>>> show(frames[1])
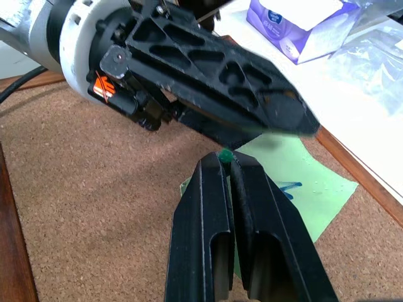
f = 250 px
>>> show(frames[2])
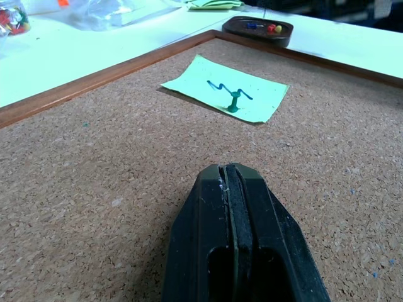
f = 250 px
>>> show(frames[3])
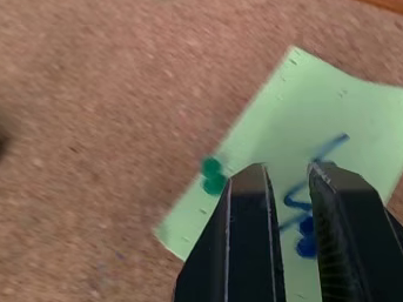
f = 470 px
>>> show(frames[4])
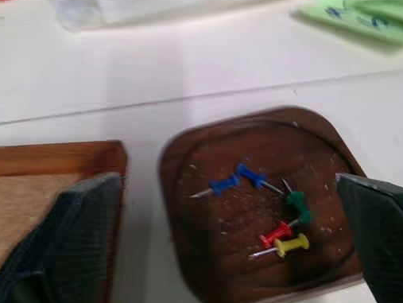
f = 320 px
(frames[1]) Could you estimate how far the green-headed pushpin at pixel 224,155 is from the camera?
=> 8.7 cm
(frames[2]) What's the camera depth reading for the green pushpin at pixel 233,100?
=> 16.5 cm
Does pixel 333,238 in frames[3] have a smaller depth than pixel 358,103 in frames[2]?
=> yes
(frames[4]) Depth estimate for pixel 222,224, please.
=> 15.4 cm
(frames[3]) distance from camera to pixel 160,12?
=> 18.8 cm
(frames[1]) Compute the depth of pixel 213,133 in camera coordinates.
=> 13.1 cm
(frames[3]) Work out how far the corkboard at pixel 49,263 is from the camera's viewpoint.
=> 13.4 cm
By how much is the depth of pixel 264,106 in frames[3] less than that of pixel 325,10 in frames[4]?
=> 11.3 cm
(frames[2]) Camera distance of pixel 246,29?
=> 32.7 cm
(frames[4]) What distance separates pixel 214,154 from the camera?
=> 17.8 cm
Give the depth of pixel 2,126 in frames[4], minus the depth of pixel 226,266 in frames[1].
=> 14.6 cm
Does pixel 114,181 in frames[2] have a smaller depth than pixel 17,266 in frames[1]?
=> yes
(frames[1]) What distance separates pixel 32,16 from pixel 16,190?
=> 12.0 cm
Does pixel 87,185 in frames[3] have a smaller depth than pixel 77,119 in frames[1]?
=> yes
